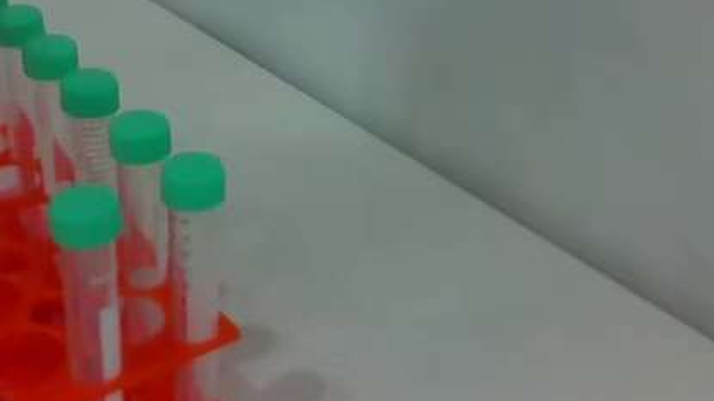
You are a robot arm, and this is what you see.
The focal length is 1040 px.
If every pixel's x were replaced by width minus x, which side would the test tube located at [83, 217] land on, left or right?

right

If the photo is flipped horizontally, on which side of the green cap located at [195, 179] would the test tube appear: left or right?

right

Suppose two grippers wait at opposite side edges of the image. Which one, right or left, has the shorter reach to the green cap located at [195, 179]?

left

